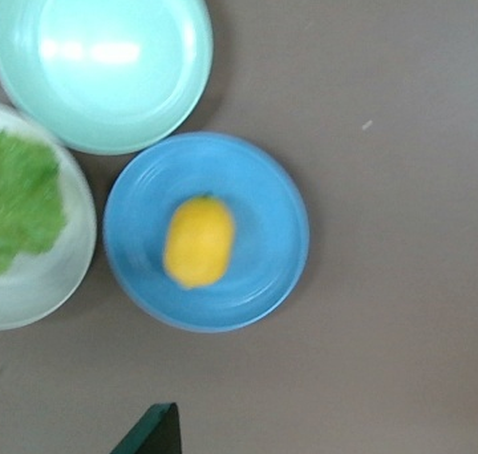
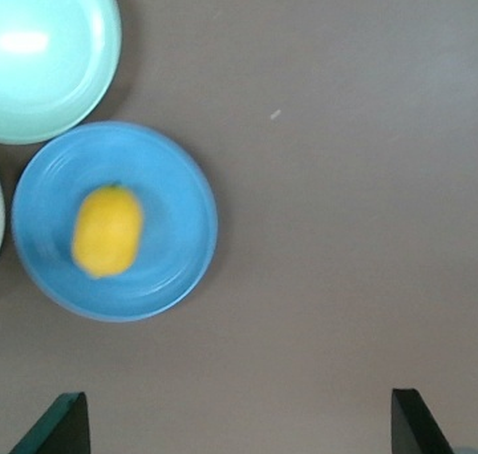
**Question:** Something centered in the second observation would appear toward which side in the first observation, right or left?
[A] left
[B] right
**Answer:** [B]

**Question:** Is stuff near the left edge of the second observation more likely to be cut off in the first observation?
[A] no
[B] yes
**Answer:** [A]

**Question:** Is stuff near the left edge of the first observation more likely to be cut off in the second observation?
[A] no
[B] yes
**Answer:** [B]

